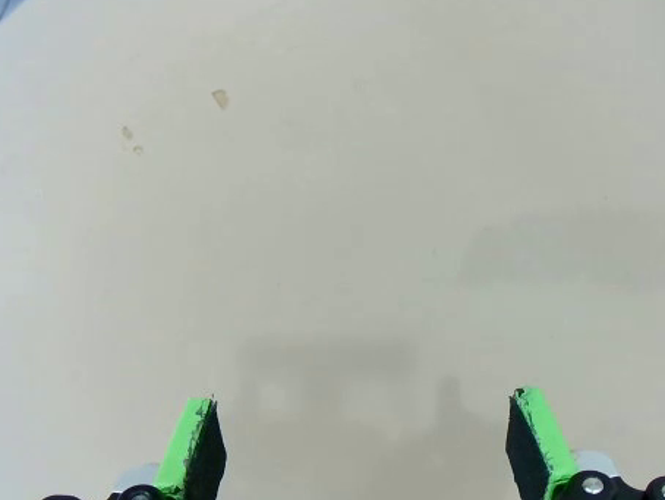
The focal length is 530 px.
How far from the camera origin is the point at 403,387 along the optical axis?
242 millimetres

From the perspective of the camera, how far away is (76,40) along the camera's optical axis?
308 millimetres

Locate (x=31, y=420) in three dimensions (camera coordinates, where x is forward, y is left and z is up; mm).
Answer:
(277, 186, -100)

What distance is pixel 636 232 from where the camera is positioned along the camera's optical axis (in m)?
0.232

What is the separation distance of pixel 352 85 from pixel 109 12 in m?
0.178

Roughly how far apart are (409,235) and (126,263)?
15.2 centimetres

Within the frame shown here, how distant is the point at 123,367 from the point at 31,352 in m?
0.070

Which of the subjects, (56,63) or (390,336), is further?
(56,63)

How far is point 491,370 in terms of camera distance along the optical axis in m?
0.236

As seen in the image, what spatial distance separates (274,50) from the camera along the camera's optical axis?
278 mm

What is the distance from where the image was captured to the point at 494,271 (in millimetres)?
242

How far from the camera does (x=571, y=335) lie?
0.231 meters

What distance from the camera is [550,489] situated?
0.096 meters

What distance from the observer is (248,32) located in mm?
283

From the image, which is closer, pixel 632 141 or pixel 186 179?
pixel 632 141

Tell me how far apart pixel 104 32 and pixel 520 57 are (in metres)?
0.254

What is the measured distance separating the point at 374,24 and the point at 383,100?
1.85 inches

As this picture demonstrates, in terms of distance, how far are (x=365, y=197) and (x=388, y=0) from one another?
114mm

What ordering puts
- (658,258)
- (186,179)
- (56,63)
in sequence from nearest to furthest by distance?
(658,258)
(186,179)
(56,63)

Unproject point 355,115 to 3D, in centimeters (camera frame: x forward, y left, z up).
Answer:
(26.5, -1.1, 6.9)

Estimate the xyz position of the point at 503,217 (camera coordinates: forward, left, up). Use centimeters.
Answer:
(24.5, -8.1, 1.6)

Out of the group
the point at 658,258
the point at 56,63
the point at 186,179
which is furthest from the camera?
the point at 56,63

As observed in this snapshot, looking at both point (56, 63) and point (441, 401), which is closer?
point (441, 401)
